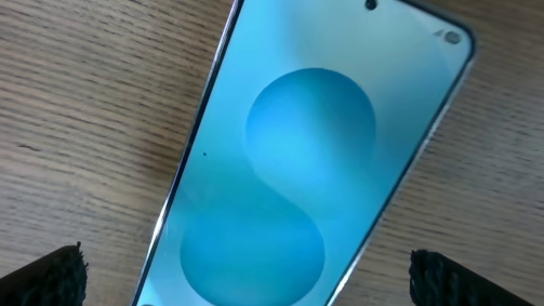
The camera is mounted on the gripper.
range to the spot at pixel (17,136):
11.2 centimetres
depth of the spot at pixel (4,22):
10.0 centimetres
measured depth of the spot at pixel (61,130):
11.2 centimetres
the spot at pixel (49,18) range from camera:
10.0 centimetres
d(the spot at pixel (4,22), the spot at pixel (324,297)):
14.2 centimetres
depth at the spot at pixel (326,263):
13.0 centimetres
depth to the spot at pixel (324,297):
13.6 centimetres
